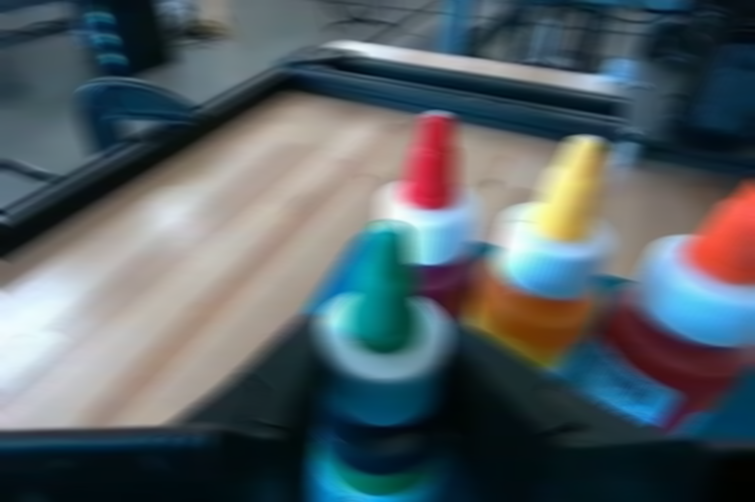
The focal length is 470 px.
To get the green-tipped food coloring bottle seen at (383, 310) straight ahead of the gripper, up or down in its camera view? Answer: up
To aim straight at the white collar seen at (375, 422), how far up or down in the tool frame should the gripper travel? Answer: 0.004 meters down
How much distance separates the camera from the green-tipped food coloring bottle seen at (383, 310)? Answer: 0.084 meters
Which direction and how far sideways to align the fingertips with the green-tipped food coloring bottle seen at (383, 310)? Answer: 0.004 meters to the left
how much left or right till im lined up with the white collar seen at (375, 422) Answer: 0.005 meters to the left
